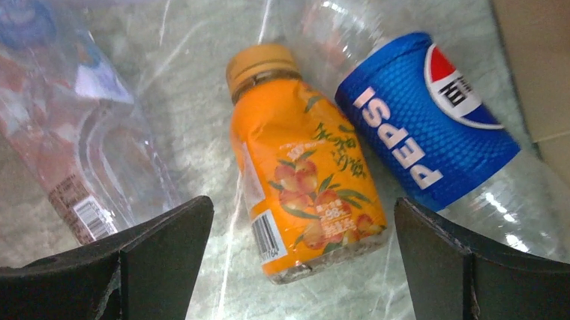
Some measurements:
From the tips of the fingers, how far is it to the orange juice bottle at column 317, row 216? 0.7 in.
